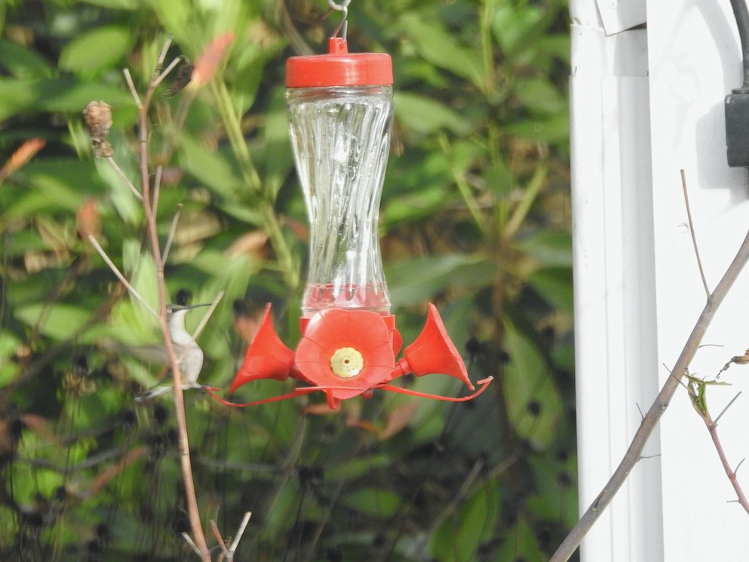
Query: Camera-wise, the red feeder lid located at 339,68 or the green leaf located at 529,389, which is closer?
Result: The red feeder lid
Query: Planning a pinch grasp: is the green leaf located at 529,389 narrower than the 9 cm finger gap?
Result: Yes
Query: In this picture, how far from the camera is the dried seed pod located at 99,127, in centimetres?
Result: 65.5 cm
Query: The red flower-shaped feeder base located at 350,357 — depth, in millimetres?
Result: 733 mm
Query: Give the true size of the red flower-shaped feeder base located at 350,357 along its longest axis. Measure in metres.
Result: 0.159 m
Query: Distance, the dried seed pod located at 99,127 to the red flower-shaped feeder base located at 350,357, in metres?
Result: 0.191 m
